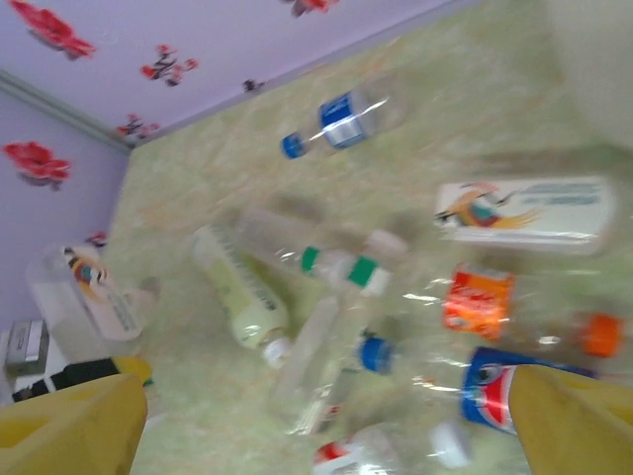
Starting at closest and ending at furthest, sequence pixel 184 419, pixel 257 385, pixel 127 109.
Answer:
pixel 257 385 → pixel 184 419 → pixel 127 109

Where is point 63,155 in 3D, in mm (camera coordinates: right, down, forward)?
(-537, -173, 801)

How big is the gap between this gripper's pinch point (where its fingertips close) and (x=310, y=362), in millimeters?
298

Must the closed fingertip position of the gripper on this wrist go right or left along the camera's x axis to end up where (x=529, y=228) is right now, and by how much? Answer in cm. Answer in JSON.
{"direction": "right", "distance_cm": 15.1}

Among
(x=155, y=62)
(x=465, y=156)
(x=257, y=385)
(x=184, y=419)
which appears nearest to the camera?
(x=465, y=156)

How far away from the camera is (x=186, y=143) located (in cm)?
72.4

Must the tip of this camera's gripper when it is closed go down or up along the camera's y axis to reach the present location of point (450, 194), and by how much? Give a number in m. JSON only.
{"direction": "up", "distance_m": 0.073}

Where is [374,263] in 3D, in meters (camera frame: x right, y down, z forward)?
(0.051, 0.024, 0.360)

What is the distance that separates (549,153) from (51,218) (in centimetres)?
86.8

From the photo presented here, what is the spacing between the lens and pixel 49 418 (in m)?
0.070

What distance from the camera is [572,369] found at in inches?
10.26

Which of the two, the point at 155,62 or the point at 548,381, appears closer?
the point at 548,381

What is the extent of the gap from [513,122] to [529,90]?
1.39 inches

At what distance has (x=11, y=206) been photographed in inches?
28.46

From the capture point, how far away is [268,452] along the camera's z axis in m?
0.416

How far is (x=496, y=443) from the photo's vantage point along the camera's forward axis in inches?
11.81

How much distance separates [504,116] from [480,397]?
268 mm

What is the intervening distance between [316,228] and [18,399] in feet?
1.059

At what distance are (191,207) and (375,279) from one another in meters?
0.404

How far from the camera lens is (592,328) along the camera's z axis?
26.6 cm

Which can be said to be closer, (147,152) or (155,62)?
(155,62)

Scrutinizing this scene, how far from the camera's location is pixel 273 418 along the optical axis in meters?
0.425

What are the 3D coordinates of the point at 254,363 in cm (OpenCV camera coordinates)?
(-7.8, 15.2, 46.6)

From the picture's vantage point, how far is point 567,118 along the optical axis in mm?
345

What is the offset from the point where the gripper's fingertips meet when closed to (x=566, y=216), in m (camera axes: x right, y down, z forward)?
(0.170, -0.052, 0.173)

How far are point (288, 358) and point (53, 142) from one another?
73.6 centimetres
